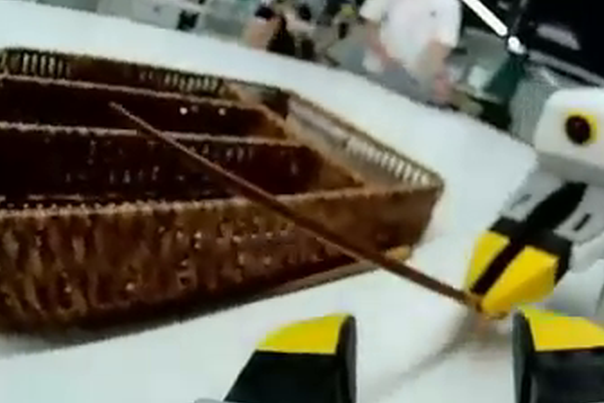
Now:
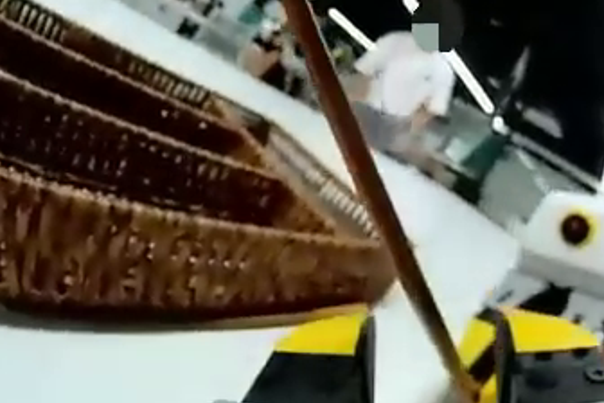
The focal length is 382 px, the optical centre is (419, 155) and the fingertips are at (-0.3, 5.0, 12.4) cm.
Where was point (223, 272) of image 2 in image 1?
[267, 244]
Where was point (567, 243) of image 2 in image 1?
[573, 143]
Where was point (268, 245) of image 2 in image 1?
[304, 210]
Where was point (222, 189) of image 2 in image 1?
[252, 167]
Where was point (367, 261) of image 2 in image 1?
[400, 205]
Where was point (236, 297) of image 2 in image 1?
[283, 263]
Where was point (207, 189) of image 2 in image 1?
[238, 171]
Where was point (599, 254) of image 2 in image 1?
out of view
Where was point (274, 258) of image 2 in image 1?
[311, 220]
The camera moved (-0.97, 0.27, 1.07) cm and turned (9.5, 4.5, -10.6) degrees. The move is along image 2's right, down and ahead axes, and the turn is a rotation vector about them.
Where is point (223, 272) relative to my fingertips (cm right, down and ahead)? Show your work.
Match in image 1: (267, 244)
Lens distortion: too large to triangulate
Depth ≈ 14.7 cm
Right of the camera ≈ -8.7 cm
Down from the camera ≈ 5.1 cm
From the fingertips = (right, down, depth) - fingertips = (-8.7, 5.1, 14.7) - (-0.3, 5.0, 12.4) = (-8.4, 0.1, 2.3) cm
Between the fingers? no
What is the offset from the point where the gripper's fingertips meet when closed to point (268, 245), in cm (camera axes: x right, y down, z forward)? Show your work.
Match in image 1: (304, 210)
Lens distortion: too large to triangulate
Depth ≈ 16.3 cm
Right of the camera ≈ -7.0 cm
Down from the camera ≈ 4.1 cm
From the fingertips = (right, down, depth) - fingertips = (-7.0, 4.1, 16.3) - (-0.3, 5.0, 12.4) = (-6.7, -0.9, 3.9) cm
Between the fingers? no
